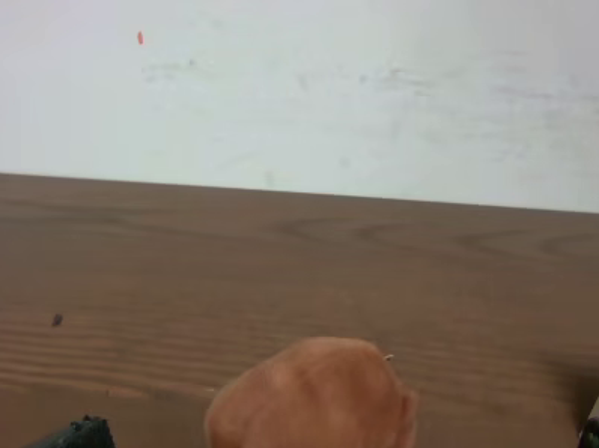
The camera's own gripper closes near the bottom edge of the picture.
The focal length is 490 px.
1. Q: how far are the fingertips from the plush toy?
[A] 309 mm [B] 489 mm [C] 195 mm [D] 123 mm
D
